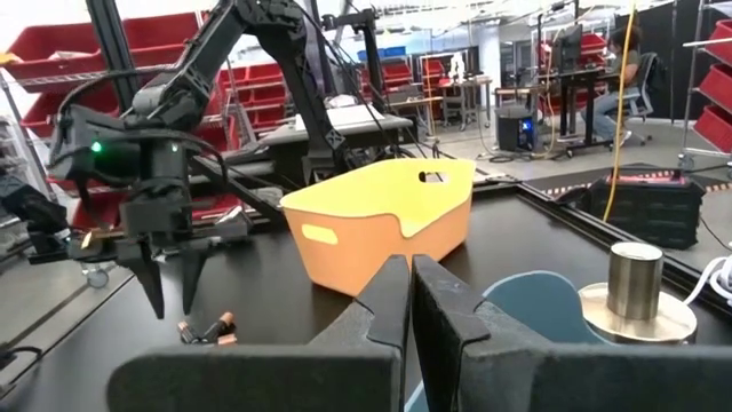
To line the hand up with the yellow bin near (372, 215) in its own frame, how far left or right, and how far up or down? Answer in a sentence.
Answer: To center the yellow bin near (372, 215) on the tool axis, the gripper moves 0.6 centimetres to the left and 9.5 centimetres down.
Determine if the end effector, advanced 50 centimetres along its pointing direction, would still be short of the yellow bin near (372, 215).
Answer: Nope
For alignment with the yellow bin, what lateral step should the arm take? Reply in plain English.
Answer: 0.6 centimetres to the left to line up with the yellow bin.
